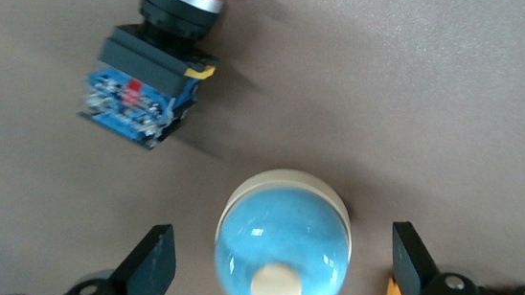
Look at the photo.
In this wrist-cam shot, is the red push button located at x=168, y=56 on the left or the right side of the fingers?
Left.

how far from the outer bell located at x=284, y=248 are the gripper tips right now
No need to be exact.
2 cm.

